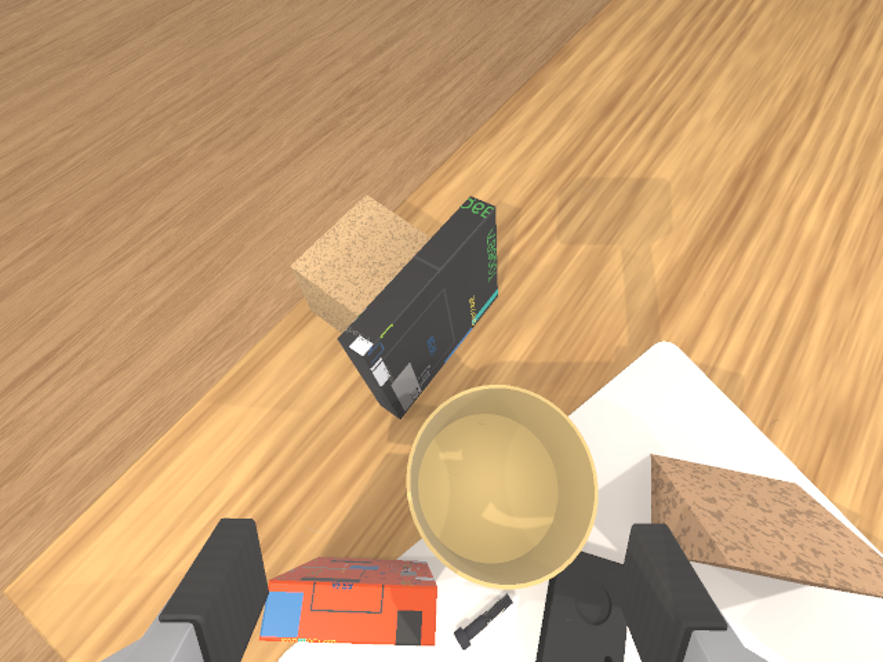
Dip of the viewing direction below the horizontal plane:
67°
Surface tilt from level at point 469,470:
0°
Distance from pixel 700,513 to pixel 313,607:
18.6 centimetres
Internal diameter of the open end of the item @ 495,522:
9.1 centimetres
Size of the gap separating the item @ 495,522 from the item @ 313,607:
0.6 centimetres
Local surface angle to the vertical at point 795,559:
40°
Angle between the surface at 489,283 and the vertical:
14°
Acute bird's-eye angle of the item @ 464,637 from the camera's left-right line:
34°
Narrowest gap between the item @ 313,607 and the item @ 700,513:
12.7 centimetres
